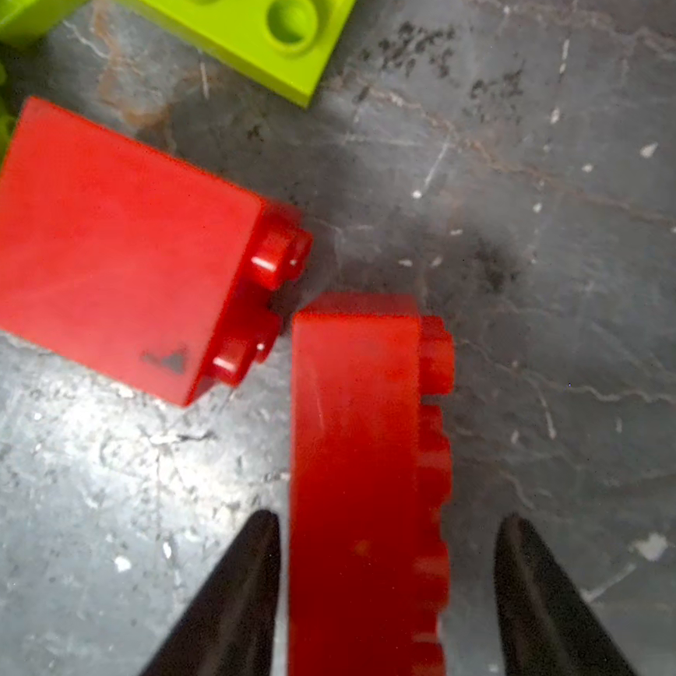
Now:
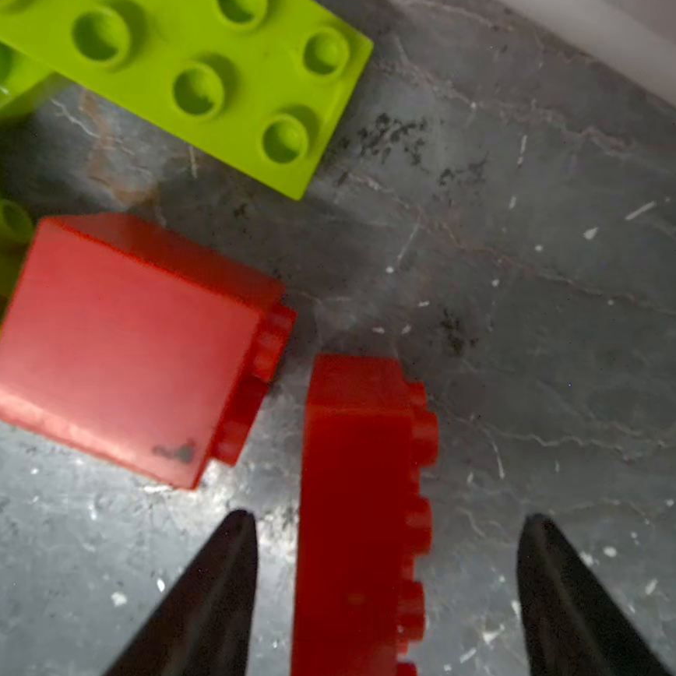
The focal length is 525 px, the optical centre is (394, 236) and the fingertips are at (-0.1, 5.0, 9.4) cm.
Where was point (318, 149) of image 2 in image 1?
[329, 37]
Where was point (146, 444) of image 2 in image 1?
[132, 348]
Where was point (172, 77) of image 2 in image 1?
out of view
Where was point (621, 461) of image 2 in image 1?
out of view
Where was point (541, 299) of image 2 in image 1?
[592, 226]
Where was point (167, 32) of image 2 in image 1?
out of view
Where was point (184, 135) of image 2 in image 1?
[186, 22]
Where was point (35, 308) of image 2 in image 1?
[18, 194]
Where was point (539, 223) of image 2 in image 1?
[586, 139]
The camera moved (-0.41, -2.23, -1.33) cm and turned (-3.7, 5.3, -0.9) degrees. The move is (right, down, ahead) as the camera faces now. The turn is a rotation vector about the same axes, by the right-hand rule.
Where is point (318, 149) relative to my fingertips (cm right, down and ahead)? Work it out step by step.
Match in image 1: (329, 37)
Lens distortion: small
Corrected for the turn = (329, 37) rotated by (3.7, -5.3, 0.9) degrees = (280, -8)
Disparity in y = -8 - 149 = -157 px
Pixels from centre = -8 - 236 = -244 px
Depth = (focal length * move down - pixels from centre * move ahead) / disparity = (525 * (-2.23) - (-244) * (-1.33)) / (-157) = (-1170.75 - 324.52) / (-157) = -1495.27 / (-157) = 9.5 cm
Right of the camera = (x - centre x) * depth / focal length = (318 - 394) * 9.5 / 525 = -1.4 cm
Down from the camera = (y - centre y) * depth / focal length = (149 - 236) * 9.5 / 525 = -1.6 cm
Offset = (right, down, depth) - fingertips = (-1.4, -1.6, 9.5) - (-0.1, 5.0, 9.4) = (-1.3, -6.6, 0.1) cm
Between the fingers? no
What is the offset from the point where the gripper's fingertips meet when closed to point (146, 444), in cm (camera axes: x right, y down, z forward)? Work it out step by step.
Match in image 1: (132, 348)
Lens distortion: small
Corrected for the turn = (132, 348) rotated by (3.7, -5.3, 0.9) degrees = (70, 313)
Disparity in y = 313 - 444 = -131 px
Pixels from centre = 313 - 236 = 77 px
Depth = (focal length * move down - pixels from centre * move ahead) / disparity = (525 * (-2.23) - 77 * (-1.33)) / (-131) = (-1170.75 - (-102.41)) / (-131) = -1068.34 / (-131) = 8.2 cm
Right of the camera: about -3.9 cm
Down from the camera: about 3.0 cm
Offset = (right, down, depth) - fingertips = (-3.9, 3.0, 8.2) - (-0.1, 5.0, 9.4) = (-3.8, -2.0, -1.2) cm
Between the fingers? no
